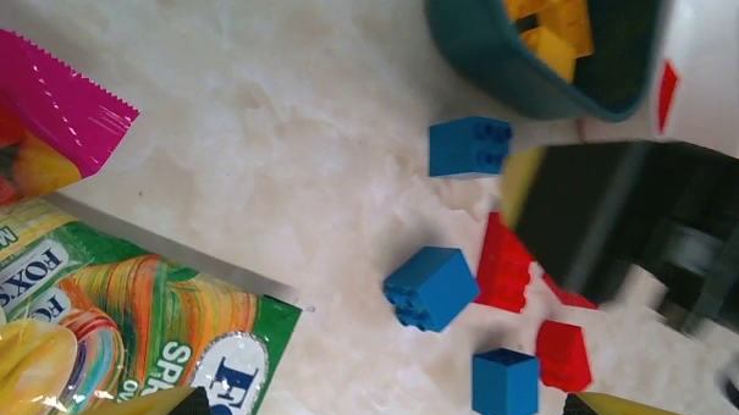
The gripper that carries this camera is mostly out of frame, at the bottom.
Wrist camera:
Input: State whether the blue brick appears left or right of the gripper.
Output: right
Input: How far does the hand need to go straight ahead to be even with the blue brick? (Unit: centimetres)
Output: ~16 cm
